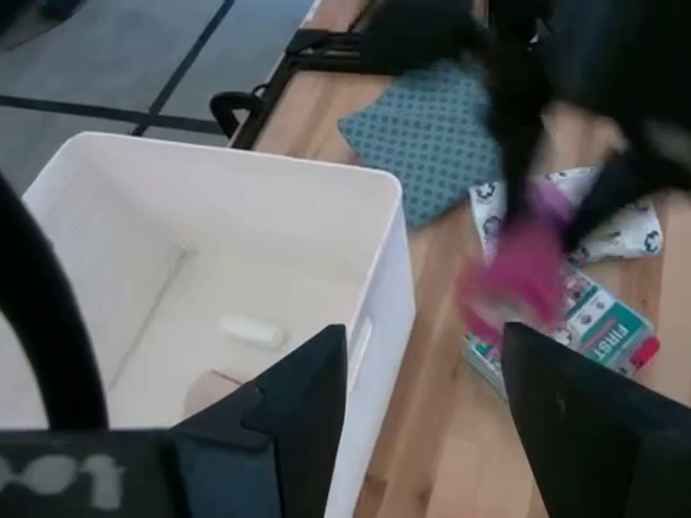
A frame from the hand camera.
> How far is pixel (241, 274) from where the picture was taken? (in millimetres)
About 626 mm.
> What's the z-distance of pixel (222, 360) from the camera? (in millimetres)
Pixel (222, 360) sits about 572 mm away.
> What is the depth value of pixel (678, 251)? (in millimetres)
Looks like 482 mm.
> what depth is pixel (259, 413) at
(in millimetres)
Somewhere near 65 mm.
> Give me the depth of pixel (318, 402). (in millimetres)
It's about 76 mm away.
> Let me know the depth of pixel (111, 76). (in millimetres)
It's 2558 mm away.
> Say whether pixel (267, 169) is located less than 200 mm from the camera that shot this. Return a boolean.
False
> Using depth, how far is pixel (241, 274) from pixel (222, 360)? (in millimetres)
About 116 mm, straight-line.
